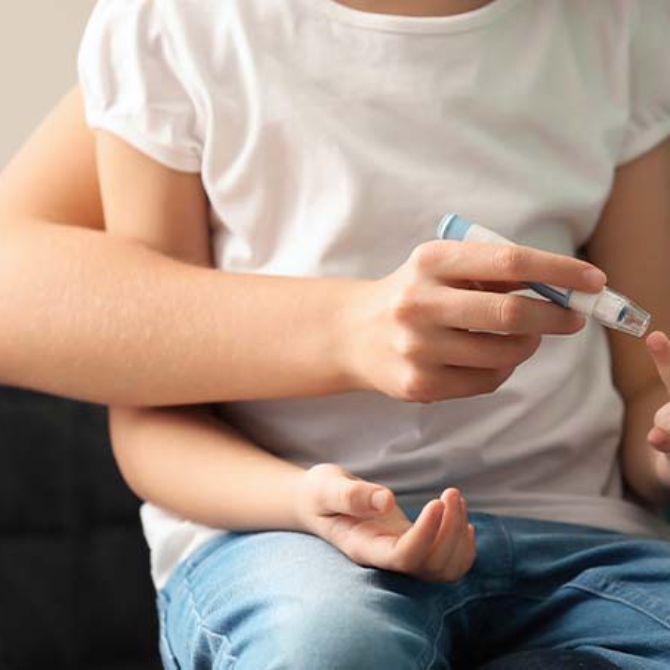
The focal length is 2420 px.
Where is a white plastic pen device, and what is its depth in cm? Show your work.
Location: (564, 298)
Endpoints: (440, 221), (645, 330)
Apparent span = sqrt((645 - 440)^2 + (330 - 221)^2) = 232 px
True span ≈ 10.5 cm
Depth = focal length * true span / apparent span = 2420 * 10.5 / 232 = 109.5 cm
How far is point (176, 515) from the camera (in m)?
1.232
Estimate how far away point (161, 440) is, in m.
1.212
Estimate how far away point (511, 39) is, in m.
1.272
